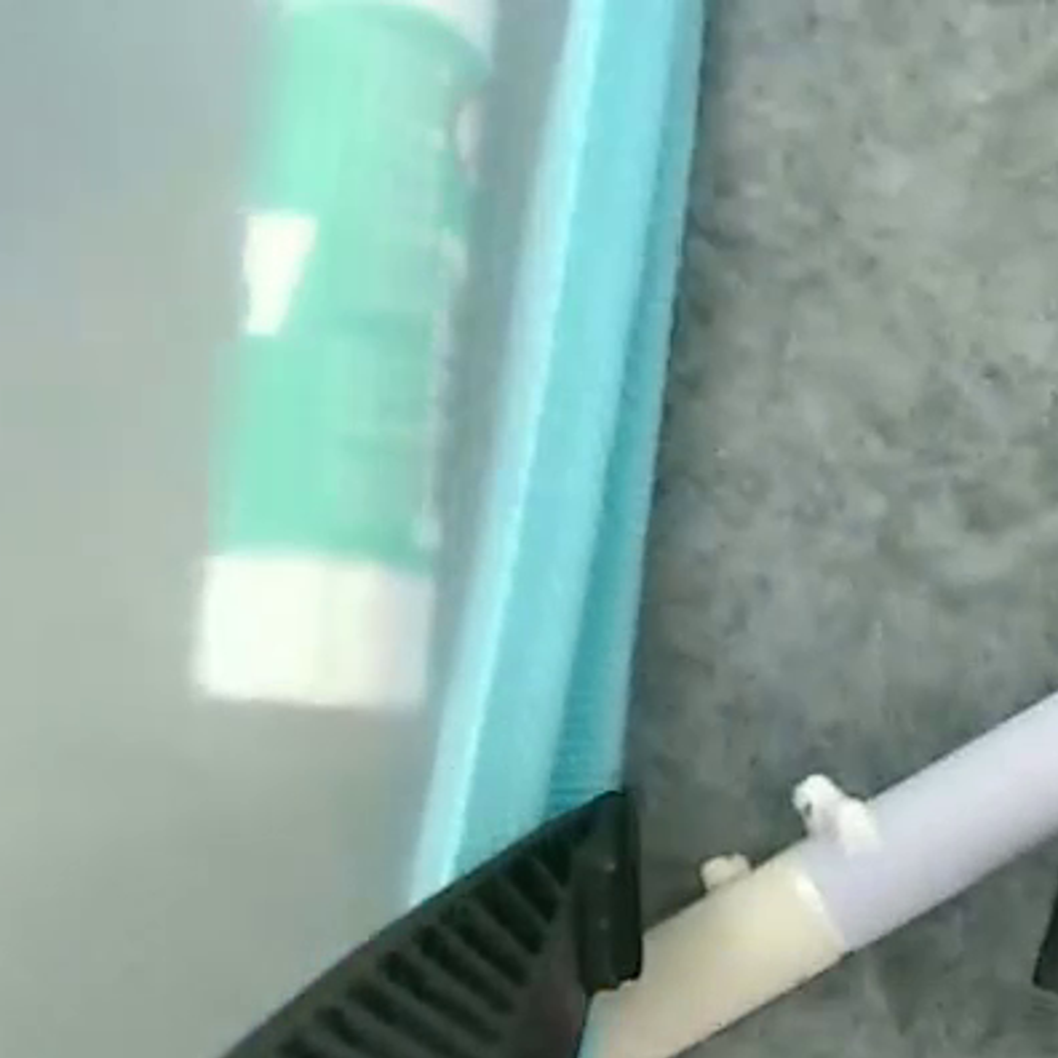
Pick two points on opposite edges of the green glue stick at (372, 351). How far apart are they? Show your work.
True size ≈ 2.2 cm
Opposite edges: (241, 338), (451, 359)
Size in the image = √((451 − 241)² + (359 − 338)²) = 211 px
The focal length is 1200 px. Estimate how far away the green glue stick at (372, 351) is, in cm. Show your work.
Distance from the camera = focal length × true size / size in the image = 1200 × 2.2 / 211 = 12.5 cm
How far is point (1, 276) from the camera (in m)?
0.127
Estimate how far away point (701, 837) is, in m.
0.128
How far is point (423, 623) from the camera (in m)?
0.129
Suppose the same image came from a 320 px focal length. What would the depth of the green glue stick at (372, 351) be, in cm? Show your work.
Distance from the camera = focal length × true size / size in the image = 320 × 2.2 / 211 = 3.3 cm
